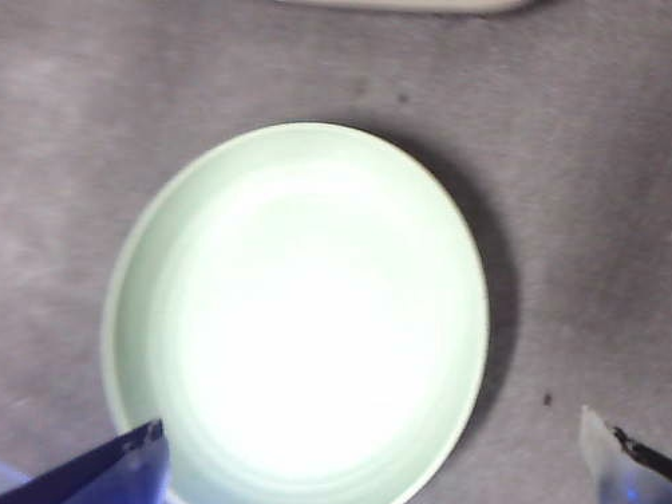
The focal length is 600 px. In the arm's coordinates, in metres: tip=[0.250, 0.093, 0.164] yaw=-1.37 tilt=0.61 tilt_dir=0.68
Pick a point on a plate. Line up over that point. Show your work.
Plate: at (143, 255)
Spot straight below the gripper: (479, 428)
Error right in the picture ≈ -0.169 m
Error up in the picture ≈ 0.086 m
Picture right, in the arm's axes = (cos(yaw), sin(yaw)) = (cos(-1.37), sin(-1.37)) = (0.199, -0.980)
Picture up, in the arm's axes = (-sin(yaw), cos(yaw)) = (0.980, 0.199)
Move = error right × picture right + error up × picture up = -0.169 × (0.199, -0.980) + 0.086 × (0.980, 0.199) = (0.051, 0.183) m
Target = tip + move = (0.250, 0.093) + (0.051, 0.183) = (0.301, 0.276) m
Distance to move = √(0.051² + 0.183²) = 0.190 m
Lined up already (within 0.02 m)? 0.190 ≥ 0.02, so no
